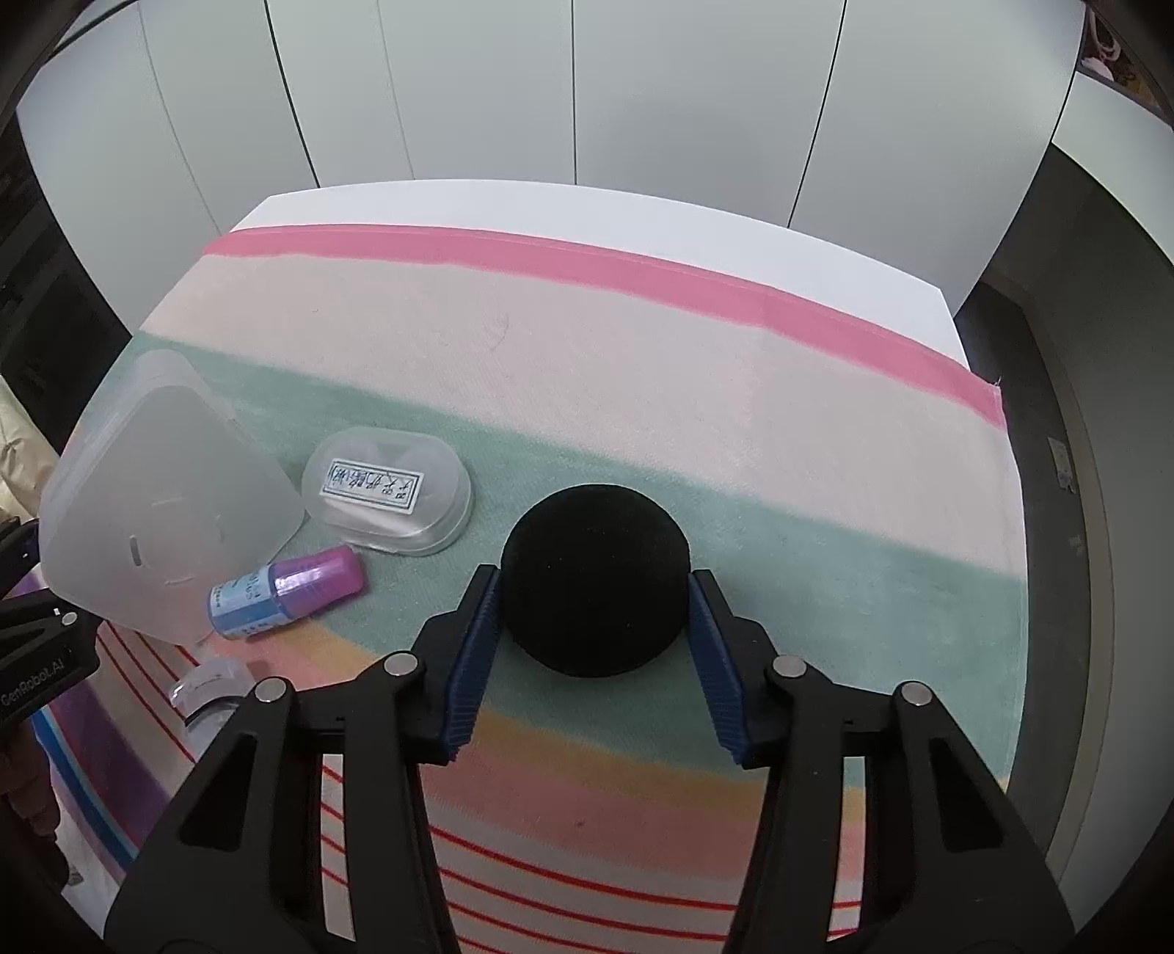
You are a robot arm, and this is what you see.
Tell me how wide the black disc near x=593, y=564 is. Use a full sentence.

The black disc near x=593, y=564 measures 0.050 meters across.

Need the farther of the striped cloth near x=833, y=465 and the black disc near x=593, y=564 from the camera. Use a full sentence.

Between the striped cloth near x=833, y=465 and the black disc near x=593, y=564, the one lying at greater depth is the striped cloth.

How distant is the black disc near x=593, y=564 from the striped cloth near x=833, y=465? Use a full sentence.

distance from the striped cloth near x=833, y=465 to the black disc near x=593, y=564 is roughly 0.096 meters

